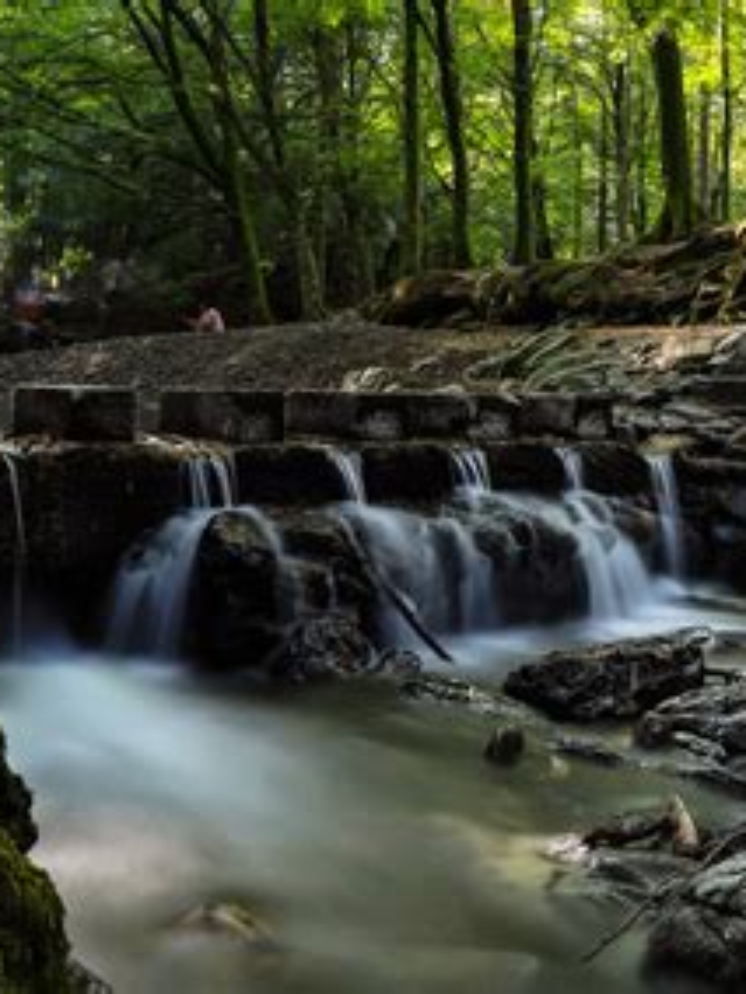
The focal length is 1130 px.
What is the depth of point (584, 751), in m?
5.078
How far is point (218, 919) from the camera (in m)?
3.408
